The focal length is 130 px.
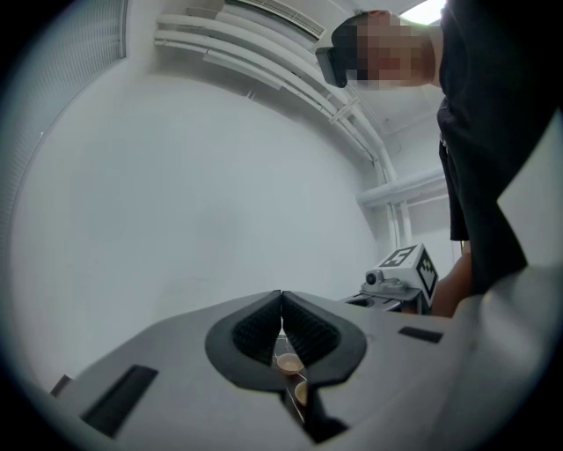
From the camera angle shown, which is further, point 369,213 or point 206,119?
point 369,213

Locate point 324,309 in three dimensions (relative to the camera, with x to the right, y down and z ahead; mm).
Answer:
(27, 53, 74)

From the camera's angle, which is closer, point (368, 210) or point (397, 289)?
point (397, 289)

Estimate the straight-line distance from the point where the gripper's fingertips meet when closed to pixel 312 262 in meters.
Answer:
0.99

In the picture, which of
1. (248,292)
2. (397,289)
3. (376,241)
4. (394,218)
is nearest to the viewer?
(397,289)

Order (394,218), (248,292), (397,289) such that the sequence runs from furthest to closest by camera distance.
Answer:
1. (394,218)
2. (248,292)
3. (397,289)

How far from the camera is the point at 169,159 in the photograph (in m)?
0.61

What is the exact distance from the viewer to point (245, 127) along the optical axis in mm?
934

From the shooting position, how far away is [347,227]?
1.39m

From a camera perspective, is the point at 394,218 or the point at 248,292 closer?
the point at 248,292

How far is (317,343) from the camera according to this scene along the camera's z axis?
0.07 m

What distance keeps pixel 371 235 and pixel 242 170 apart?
186.0 centimetres

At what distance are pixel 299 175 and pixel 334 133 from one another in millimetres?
1337

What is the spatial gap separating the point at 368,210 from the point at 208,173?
79.47 inches

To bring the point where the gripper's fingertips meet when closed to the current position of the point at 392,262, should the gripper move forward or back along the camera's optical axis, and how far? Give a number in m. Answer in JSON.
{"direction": "forward", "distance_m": 0.053}

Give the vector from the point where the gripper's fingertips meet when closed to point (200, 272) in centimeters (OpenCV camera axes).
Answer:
(-44.3, 19.5, 51.4)

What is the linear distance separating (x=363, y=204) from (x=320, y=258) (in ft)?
3.85

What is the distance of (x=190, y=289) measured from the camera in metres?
0.58

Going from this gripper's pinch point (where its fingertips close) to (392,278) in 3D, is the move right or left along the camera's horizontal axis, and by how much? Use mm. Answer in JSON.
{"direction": "right", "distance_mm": 150}

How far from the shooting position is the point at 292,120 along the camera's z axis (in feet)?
4.17

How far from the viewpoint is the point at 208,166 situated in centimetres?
74.1

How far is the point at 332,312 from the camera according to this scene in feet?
0.23

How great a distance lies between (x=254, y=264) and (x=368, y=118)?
237.9 cm

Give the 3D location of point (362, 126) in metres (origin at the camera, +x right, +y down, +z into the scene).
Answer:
(1.016, -1.248, 1.273)

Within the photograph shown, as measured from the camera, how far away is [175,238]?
0.59 meters

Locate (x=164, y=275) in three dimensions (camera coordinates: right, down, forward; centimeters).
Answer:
(-59.5, 24.9, 52.0)

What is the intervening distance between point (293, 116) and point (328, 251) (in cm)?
155.2
